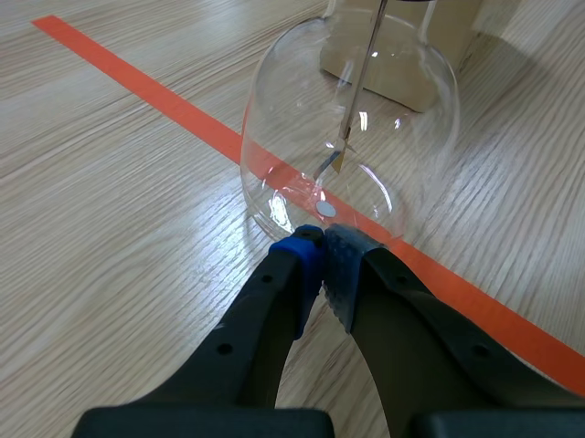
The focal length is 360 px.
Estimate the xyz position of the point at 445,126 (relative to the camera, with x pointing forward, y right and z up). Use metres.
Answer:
(0.257, 0.107, 0.072)

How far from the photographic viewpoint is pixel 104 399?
0.449ft

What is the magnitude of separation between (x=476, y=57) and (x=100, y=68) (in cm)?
31.2

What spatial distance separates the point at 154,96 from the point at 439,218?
20.3cm

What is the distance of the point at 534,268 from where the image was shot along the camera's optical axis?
0.190 meters

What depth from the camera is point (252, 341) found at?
69 mm

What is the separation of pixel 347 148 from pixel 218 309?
0.127 metres

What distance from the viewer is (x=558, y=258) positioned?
195 millimetres

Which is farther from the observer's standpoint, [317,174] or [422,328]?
[317,174]

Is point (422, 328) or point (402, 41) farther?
point (402, 41)

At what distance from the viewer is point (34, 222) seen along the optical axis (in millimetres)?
180

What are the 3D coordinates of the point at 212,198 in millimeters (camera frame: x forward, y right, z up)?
(199, -46, 16)

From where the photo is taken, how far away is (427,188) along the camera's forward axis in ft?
0.716

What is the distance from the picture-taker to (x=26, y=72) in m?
0.250

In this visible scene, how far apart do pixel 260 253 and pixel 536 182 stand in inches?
7.23

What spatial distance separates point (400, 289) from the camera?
8.7cm

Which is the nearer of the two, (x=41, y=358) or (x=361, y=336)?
(x=361, y=336)

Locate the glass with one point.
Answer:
[275, 137]
